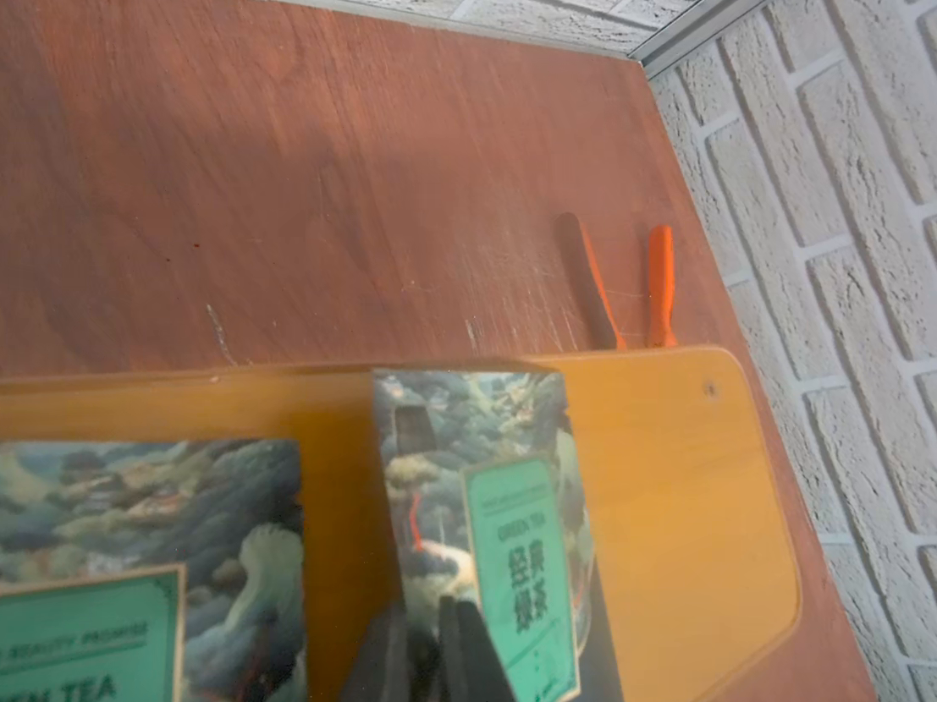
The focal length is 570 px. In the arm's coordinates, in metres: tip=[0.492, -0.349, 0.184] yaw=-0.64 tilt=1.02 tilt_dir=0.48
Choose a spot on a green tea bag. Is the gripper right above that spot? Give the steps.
Green tea bag: pixel (495, 532)
Spot straight below the gripper: (370, 615)
Error right in the picture ≈ 0.013 m
Error up in the picture ≈ 0.013 m
Picture right, in the arm's axes = (cos(yaw), sin(yaw)) = (cos(-0.64), sin(-0.64)) = (0.802, -0.597)
Picture up, in the arm's axes = (-sin(yaw), cos(yaw)) = (0.597, 0.802)
Move = error right × picture right + error up × picture up = 0.013 × (0.802, -0.597) + 0.013 × (0.597, 0.802) = (0.018, 0.003) m
Goal = tip + move = (0.492, -0.349) + (0.018, 0.003) = (0.510, -0.346) m
Length of the move = √(0.018² + 0.003²) = 0.018 m
Lined up (within 0.02 m)? 0.018 < 0.02, so yes
